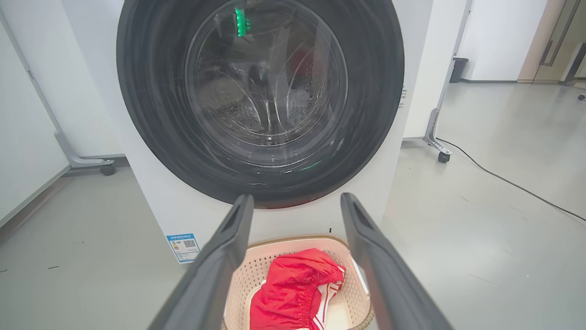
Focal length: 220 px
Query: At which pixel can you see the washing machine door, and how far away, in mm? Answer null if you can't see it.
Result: x=265, y=82, 442mm
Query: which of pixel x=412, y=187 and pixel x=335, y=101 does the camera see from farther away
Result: Pixel x=412, y=187
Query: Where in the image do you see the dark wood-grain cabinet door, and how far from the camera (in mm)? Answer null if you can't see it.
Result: null
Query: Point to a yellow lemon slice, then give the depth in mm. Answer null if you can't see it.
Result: null
